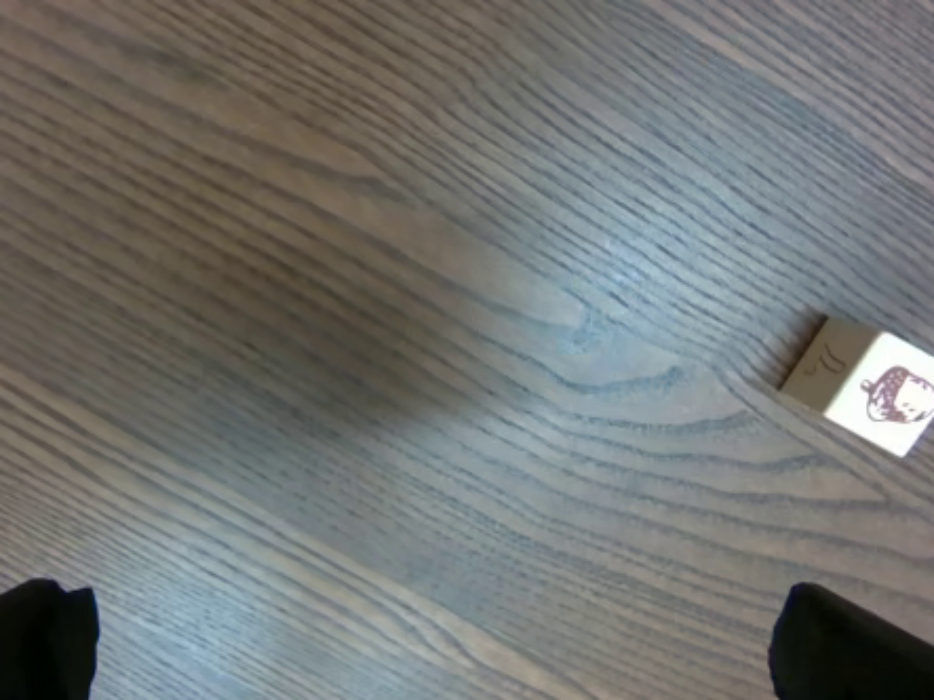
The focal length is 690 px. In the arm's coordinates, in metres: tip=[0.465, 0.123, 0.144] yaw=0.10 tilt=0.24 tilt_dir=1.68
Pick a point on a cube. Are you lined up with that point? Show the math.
Cube: at (865, 378)
Where the gripper would land: (407, 388)
Gap right in the picture ≈ 0.139 m
Gap up in the picture ≈ 0.011 m
Picture right, in the arm's axes = (cos(yaw), sin(yaw)) = (cos(0.10), sin(0.10)) = (0.995, 0.100)
Picture up, in the arm's axes = (-sin(yaw), cos(yaw)) = (-0.100, 0.995)
Move = gap right · picture right + gap up · picture up = 0.139 · (0.995, 0.100) + 0.011 · (-0.100, 0.995) = (0.137, 0.025) m
Goal = tip + move = (0.465, 0.123) + (0.137, 0.025) = (0.602, 0.148) m
Length of the move = √(0.137² + 0.025²) = 0.139 m
Lined up (within 0.02 m)? 0.139 ≥ 0.02, so no
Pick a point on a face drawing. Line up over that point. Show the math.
Face drawing: at (903, 399)
Where the gripper would land: (407, 388)
Gap right in the picture ≈ 0.151 m
Gap up in the picture ≈ 0.004 m
Picture right, in the arm's axes = (cos(yaw), sin(yaw)) = (cos(0.10), sin(0.10)) = (0.995, 0.100)
Picture up, in the arm's axes = (-sin(yaw), cos(yaw)) = (-0.100, 0.995)
Move = gap right · picture right + gap up · picture up = 0.151 · (0.995, 0.100) + 0.004 · (-0.100, 0.995) = (0.150, 0.019) m
Goal = tip + move = (0.465, 0.123) + (0.150, 0.019) = (0.615, 0.142) m
Length of the move = √(0.150² + 0.019²) = 0.151 m
Lined up already (within 0.02 m)? 0.151 ≥ 0.02, so no
